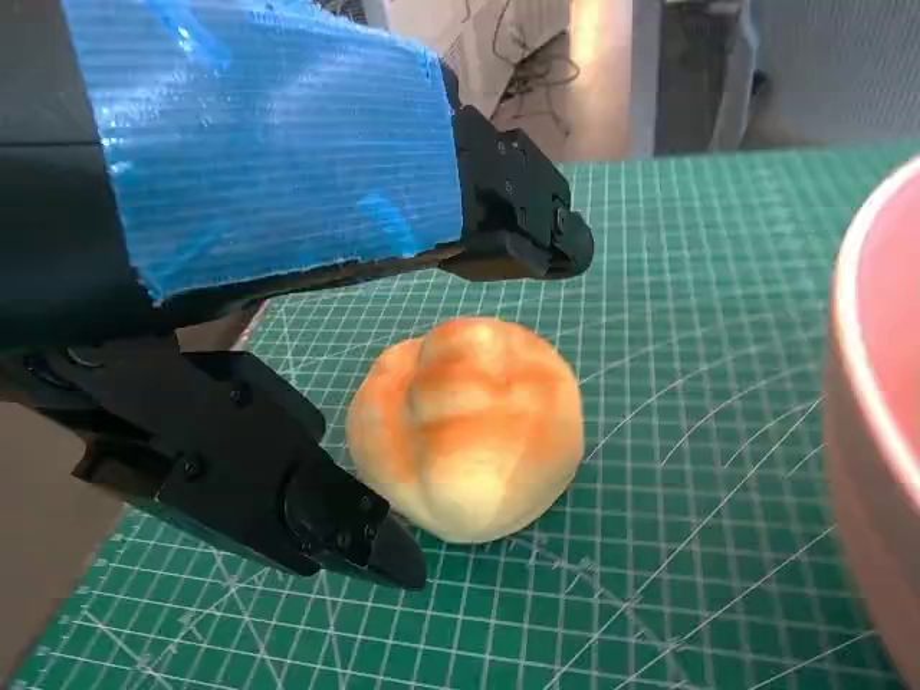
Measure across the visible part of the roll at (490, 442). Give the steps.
Real span ≈ 7.6 cm
Edge pixels: (385, 350), (556, 499)
Span in the image = √((556 − 385)² + (499 − 350)²) = 227 px
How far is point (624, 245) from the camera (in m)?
0.29
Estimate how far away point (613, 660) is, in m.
0.15
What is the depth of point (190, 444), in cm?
7.5
